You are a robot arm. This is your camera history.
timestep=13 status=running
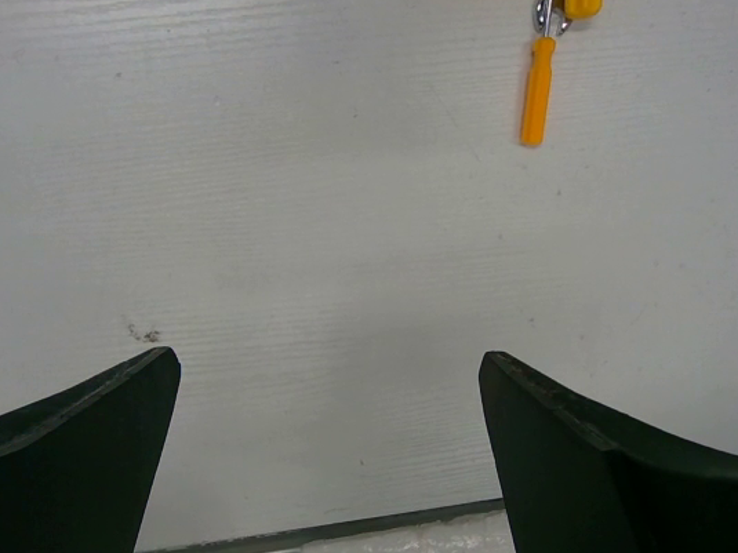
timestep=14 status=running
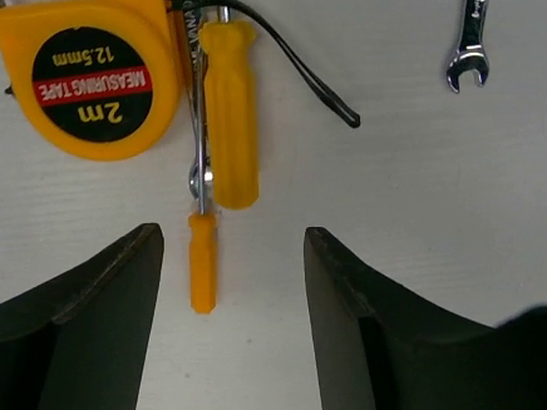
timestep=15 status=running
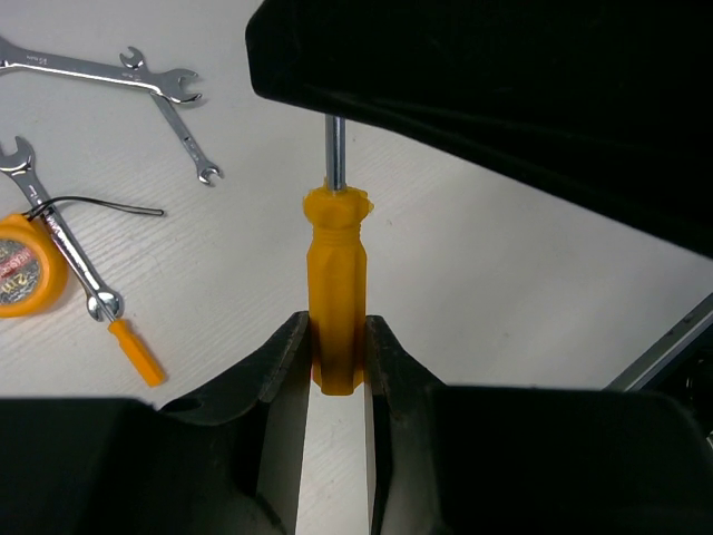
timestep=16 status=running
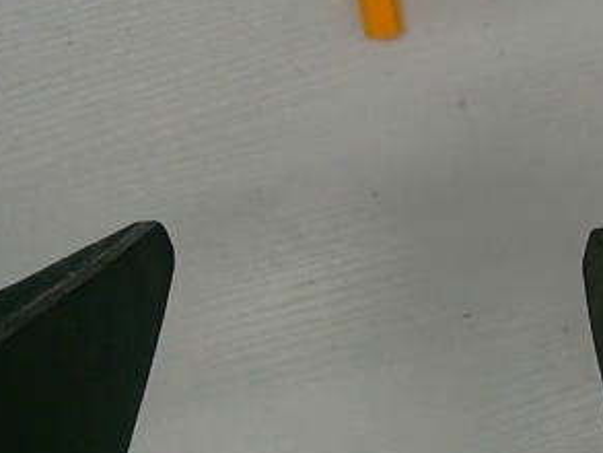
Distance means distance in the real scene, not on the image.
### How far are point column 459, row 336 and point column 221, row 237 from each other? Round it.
Roughly 9 cm.

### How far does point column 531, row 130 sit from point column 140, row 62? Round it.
Roughly 12 cm.

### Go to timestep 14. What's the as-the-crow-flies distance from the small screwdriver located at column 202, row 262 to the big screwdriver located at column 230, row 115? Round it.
Roughly 7 cm.

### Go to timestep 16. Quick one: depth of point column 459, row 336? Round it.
Roughly 27 cm.

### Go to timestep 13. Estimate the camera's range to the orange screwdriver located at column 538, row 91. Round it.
Roughly 27 cm.

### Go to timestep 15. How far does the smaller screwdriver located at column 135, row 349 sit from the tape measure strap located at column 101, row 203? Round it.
Roughly 10 cm.

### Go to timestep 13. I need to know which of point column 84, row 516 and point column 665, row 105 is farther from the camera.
Point column 665, row 105.

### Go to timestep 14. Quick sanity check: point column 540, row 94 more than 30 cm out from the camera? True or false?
False.

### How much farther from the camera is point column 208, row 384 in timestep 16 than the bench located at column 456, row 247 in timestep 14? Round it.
6 cm.

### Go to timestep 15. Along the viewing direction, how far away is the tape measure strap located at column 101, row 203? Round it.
Roughly 29 cm.

